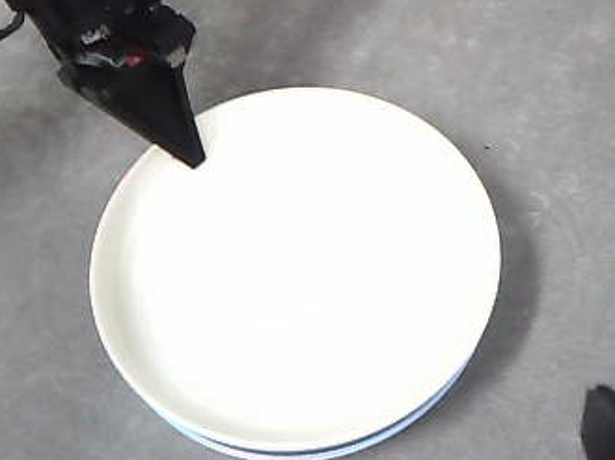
Operator: How much approach distance remains between the fingertips and the white plate at (293,289)?
Robot: About 293 millimetres.
Operator: In the left-right direction, how far is the white plate at (293,289) from the fingers?
Robot: Right 10 millimetres.
